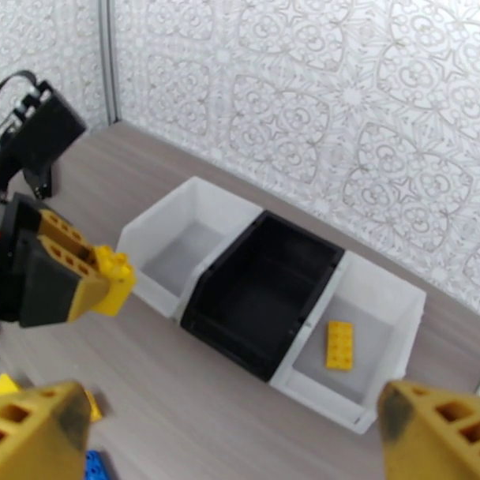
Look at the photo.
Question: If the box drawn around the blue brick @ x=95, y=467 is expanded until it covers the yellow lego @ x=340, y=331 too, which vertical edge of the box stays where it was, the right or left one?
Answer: left

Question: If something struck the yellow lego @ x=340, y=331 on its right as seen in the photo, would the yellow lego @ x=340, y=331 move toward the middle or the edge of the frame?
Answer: the middle

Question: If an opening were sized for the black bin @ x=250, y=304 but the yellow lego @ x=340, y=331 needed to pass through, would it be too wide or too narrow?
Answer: too wide

